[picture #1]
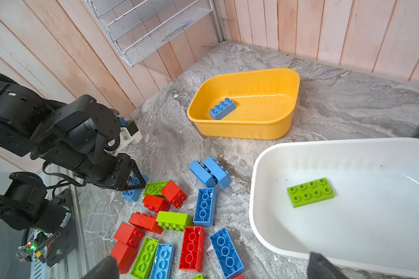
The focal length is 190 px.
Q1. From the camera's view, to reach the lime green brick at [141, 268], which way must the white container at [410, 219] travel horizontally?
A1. left

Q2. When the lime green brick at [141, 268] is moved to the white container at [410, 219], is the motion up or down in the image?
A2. up

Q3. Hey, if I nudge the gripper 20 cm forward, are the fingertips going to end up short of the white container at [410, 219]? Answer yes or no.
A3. No.

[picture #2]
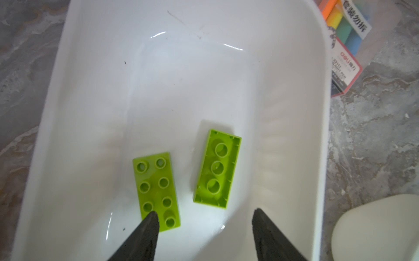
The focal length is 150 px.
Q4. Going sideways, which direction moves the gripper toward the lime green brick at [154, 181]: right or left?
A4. left

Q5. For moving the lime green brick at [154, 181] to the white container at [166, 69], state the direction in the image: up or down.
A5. up

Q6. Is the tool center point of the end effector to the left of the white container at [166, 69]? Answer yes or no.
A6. No.

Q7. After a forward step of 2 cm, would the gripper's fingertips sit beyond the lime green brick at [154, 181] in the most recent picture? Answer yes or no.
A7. No.

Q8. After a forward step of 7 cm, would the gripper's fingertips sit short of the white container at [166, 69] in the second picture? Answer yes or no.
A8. Yes.

